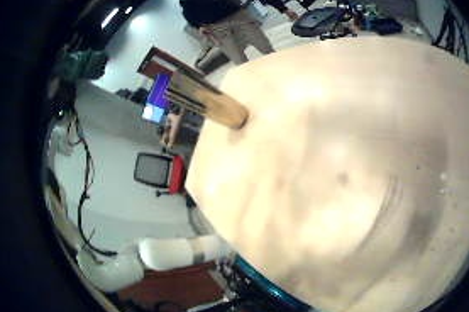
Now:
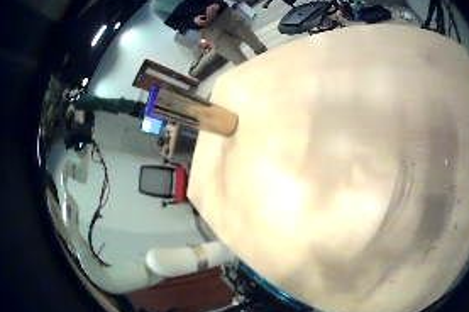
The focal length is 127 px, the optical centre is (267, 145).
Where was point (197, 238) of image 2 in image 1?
[188, 230]
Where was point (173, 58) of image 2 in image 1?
[181, 48]
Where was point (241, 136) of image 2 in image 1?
[248, 130]
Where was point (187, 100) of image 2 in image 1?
[199, 86]
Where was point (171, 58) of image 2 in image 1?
[179, 48]
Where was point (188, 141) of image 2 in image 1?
[189, 132]
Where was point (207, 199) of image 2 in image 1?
[208, 191]
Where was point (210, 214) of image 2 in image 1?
[211, 207]
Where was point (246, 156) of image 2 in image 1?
[255, 150]
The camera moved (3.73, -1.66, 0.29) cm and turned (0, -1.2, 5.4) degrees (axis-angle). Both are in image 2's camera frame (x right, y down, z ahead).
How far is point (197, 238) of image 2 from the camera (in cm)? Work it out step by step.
Match in image 1: (188, 230)
Lens distortion: too large to triangulate
Estimated depth ~ 160.3 cm
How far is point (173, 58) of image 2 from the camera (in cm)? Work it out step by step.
Match in image 1: (181, 48)
Lens distortion: too large to triangulate
Estimated depth ~ 261.8 cm
